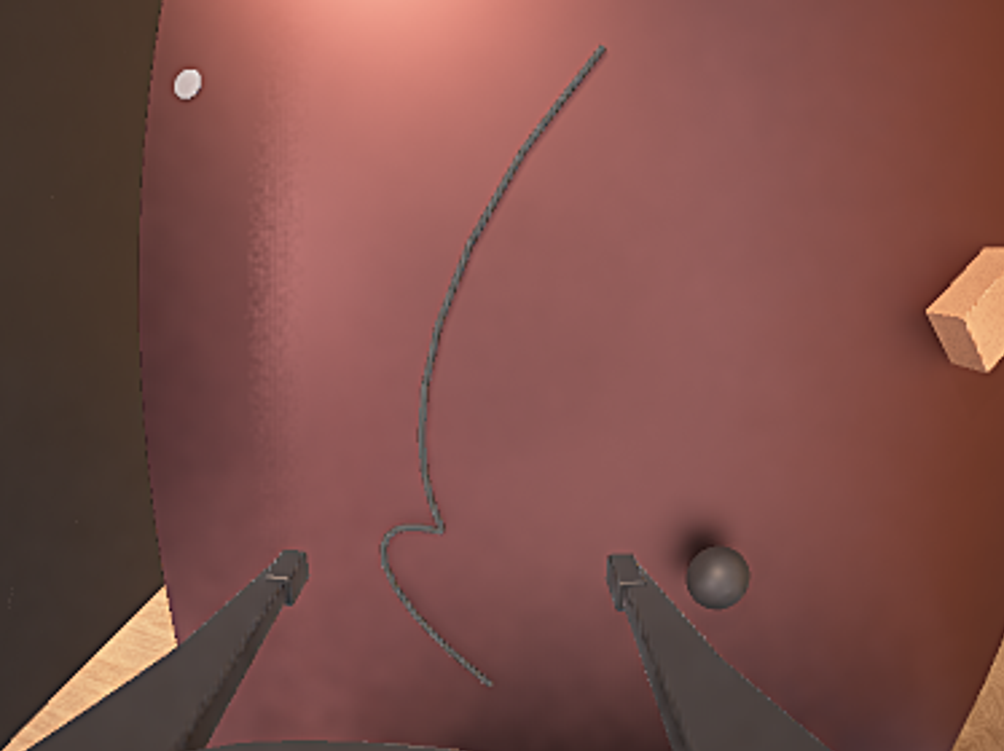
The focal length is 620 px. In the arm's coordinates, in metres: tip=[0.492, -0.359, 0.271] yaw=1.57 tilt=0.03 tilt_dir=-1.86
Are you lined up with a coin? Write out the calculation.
Coin: at (186, 84)
Spot straight below the gripper: (487, 387)
Gap right in the image ≈ -0.199 m
Gap up in the image ≈ 0.202 m
Image right, in the arm's axes = (cos(yaw), sin(yaw)) = (cos(1.57), sin(1.57)) = (0.001, 1.000)
Image up, in the arm's axes = (-sin(yaw), cos(yaw)) = (-1.000, 0.001)
Move = gap right × image right + gap up × image up = -0.199 × (0.001, 1.000) + 0.202 × (-1.000, 0.001) = (-0.202, -0.199) m
Goal = tip + move = (0.492, -0.359) + (-0.202, -0.199) = (0.290, -0.558) m
Distance to move = √((-0.202)² + (-0.199)²) = 0.284 m
Lined up (within 0.02 m)? 0.284 ≥ 0.02, so no
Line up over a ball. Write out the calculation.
Ball: at (718, 578)
Spot straight below the gripper: (487, 387)
Gap right in the image ≈ 0.143 m
Gap up in the image ≈ -0.115 m
Image right, in the arm's axes = (cos(yaw), sin(yaw)) = (cos(1.57), sin(1.57)) = (0.001, 1.000)
Image up, in the arm's axes = (-sin(yaw), cos(yaw)) = (-1.000, 0.001)
Move = gap right × image right + gap up × image up = 0.143 × (0.001, 1.000) + (-0.115) × (-1.000, 0.001) = (0.115, 0.143) m
Goal = tip + move = (0.492, -0.359) + (0.115, 0.143) = (0.607, -0.216) m
Distance to move = √(0.115² + 0.143²) = 0.184 m
Lined up before the move (within 0.02 m)? 0.184 ≥ 0.02, so no
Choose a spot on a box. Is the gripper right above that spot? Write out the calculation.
Box: at (986, 307)
Spot straight below the gripper: (487, 387)
Gap right in the image ≈ 0.328 m
Gap up in the image ≈ 0.057 m
Image right, in the arm's axes = (cos(yaw), sin(yaw)) = (cos(1.57), sin(1.57)) = (0.001, 1.000)
Image up, in the arm's axes = (-sin(yaw), cos(yaw)) = (-1.000, 0.001)
Move = gap right × image right + gap up × image up = 0.328 × (0.001, 1.000) + 0.057 × (-1.000, 0.001) = (-0.057, 0.328) m
Goal = tip + move = (0.492, -0.359) + (-0.057, 0.328) = (0.435, -0.031) m
Distance to move = √((-0.057)² + 0.328²) = 0.333 m
Lined up (within 0.02 m)? 0.333 ≥ 0.02, so no
